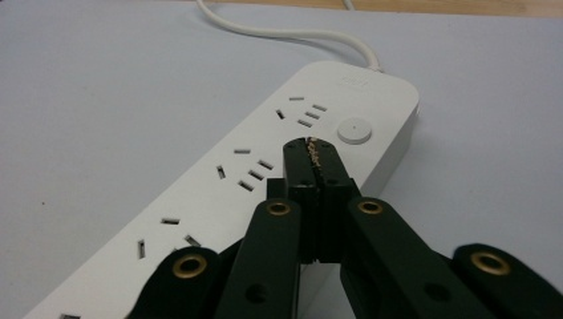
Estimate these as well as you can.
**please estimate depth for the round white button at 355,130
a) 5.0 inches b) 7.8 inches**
a

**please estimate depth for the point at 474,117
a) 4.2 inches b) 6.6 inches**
b

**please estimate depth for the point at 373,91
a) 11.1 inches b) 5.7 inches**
b

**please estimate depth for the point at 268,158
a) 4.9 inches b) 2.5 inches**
a

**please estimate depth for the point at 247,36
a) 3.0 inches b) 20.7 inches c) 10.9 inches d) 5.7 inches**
c

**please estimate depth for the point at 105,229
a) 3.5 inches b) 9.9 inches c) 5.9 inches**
c

